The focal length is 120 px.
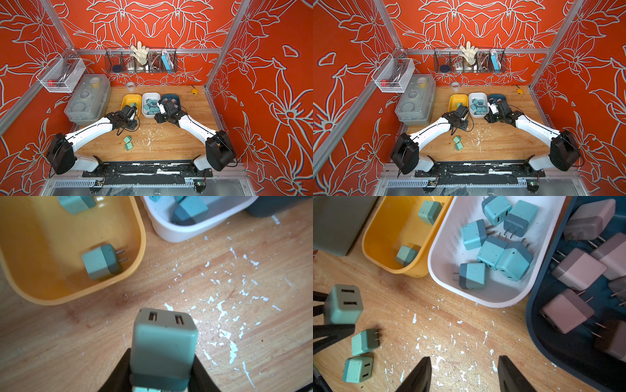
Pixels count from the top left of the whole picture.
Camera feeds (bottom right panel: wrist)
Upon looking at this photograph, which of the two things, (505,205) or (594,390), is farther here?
(505,205)

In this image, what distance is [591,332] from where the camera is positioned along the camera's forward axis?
165 mm

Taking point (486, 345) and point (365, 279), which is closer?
point (486, 345)

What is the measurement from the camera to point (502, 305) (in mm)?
152

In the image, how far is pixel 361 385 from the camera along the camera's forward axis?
0.817 ft

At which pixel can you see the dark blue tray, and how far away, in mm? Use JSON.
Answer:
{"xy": [556, 337], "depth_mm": 185}

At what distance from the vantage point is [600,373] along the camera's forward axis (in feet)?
0.542

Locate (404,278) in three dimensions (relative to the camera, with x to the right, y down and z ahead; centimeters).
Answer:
(-15.7, -3.4, 28.2)

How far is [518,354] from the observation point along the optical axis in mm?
194

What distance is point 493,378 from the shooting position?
0.195m

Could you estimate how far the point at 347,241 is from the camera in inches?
13.35

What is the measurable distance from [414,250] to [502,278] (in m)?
0.190

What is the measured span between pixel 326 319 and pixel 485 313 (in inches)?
8.67

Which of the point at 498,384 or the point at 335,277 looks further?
the point at 335,277

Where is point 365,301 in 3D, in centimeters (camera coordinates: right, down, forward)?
(-26.9, 1.8, 29.6)

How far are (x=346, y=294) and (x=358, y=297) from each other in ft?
0.039

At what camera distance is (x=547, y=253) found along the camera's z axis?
150 mm

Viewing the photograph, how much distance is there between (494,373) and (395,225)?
0.376m
